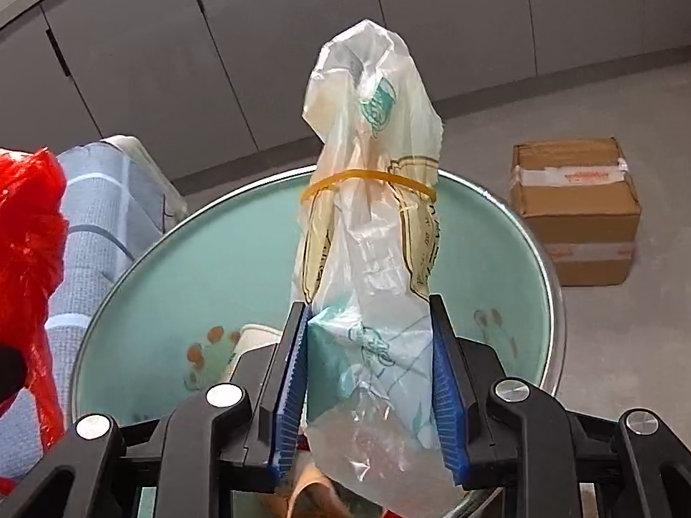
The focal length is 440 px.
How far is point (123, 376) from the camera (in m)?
0.192
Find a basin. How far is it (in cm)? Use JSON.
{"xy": [224, 262], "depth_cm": 25.8}
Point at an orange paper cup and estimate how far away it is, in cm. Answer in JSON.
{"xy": [324, 511], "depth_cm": 15.6}
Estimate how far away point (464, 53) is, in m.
1.132
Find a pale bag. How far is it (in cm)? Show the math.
Pixel: (367, 248)
Edges: (301, 275), (432, 269)
Size in the image = √((432 − 301)² + (275 − 269)²) = 131 px
True size ≈ 3.7 cm
Depth = focal length × true size ÷ size in the image = 440 × 3.7 ÷ 131 = 12.4 cm
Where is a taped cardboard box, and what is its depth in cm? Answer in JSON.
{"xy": [575, 207], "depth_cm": 62.5}
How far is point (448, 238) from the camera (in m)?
0.239
